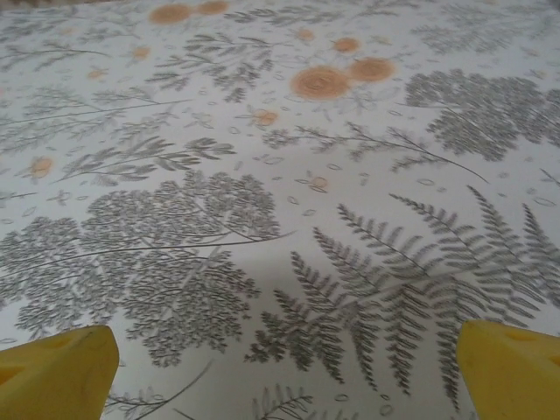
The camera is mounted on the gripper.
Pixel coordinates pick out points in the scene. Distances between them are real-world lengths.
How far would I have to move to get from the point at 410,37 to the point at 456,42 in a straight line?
35 millimeters.
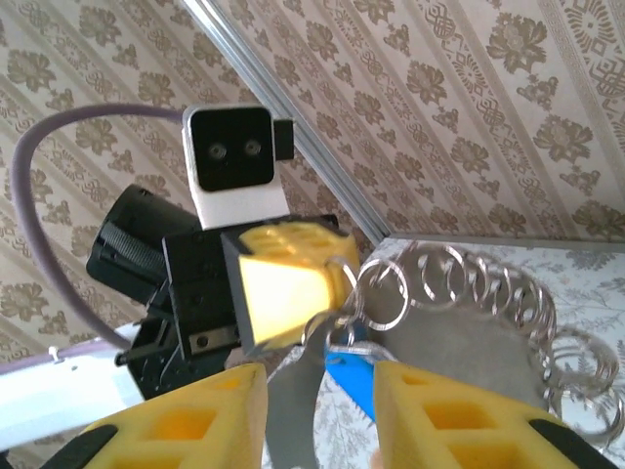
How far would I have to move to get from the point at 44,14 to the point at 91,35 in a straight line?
71 millimeters.
